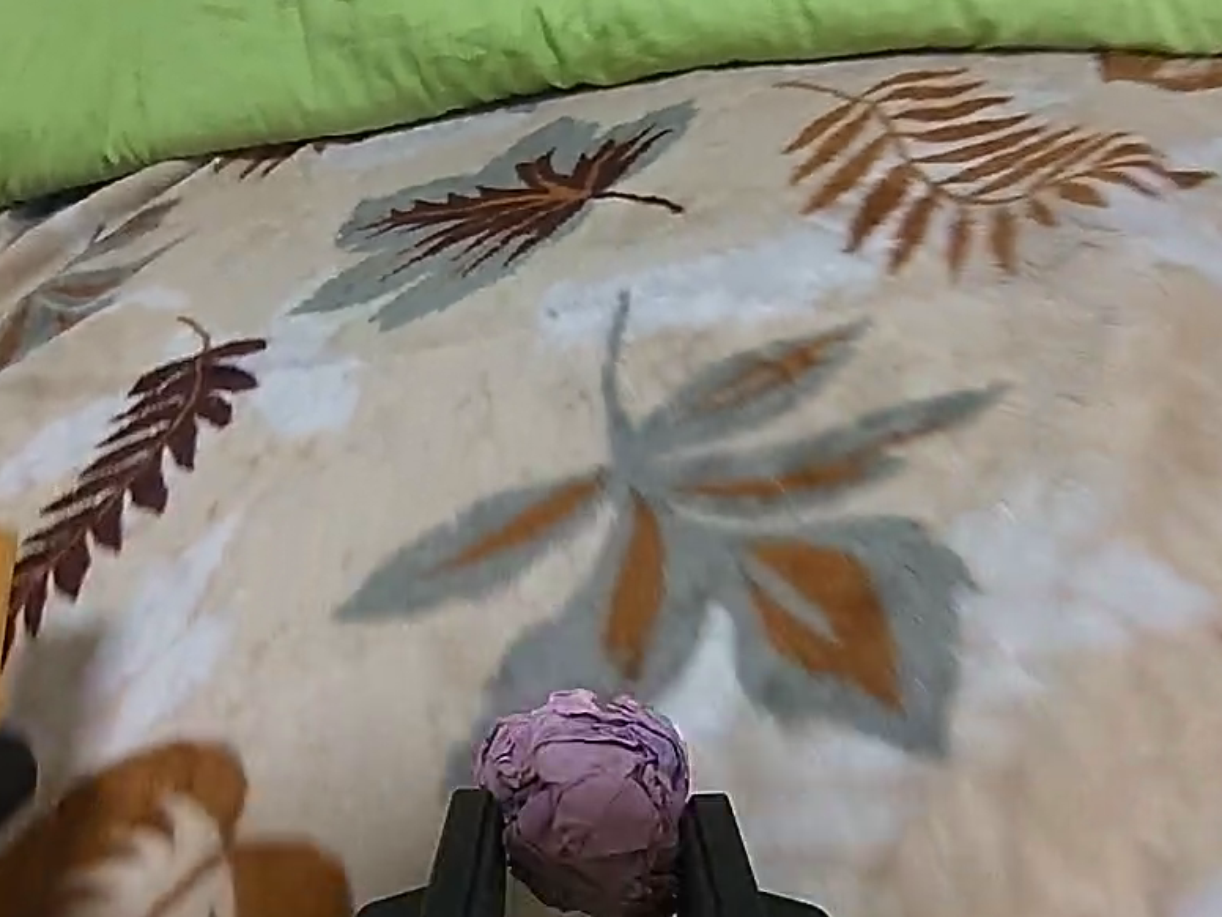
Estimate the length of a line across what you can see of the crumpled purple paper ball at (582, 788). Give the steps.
Real span ≈ 2.8 cm
Endpoints: (563, 913), (597, 695)
Span in the image = √((597 − 563)² + (913 − 695)²) = 221 px
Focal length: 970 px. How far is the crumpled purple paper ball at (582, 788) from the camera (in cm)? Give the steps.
Depth = focal length × real span ÷ span in the image = 970 × 2.8 ÷ 221 = 12.3 cm
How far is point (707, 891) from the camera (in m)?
0.095
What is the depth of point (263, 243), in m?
0.394
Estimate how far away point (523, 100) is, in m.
0.428
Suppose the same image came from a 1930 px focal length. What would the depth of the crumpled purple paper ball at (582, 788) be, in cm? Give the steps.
Depth = focal length × real span ÷ span in the image = 1930 × 2.8 ÷ 221 = 24.5 cm
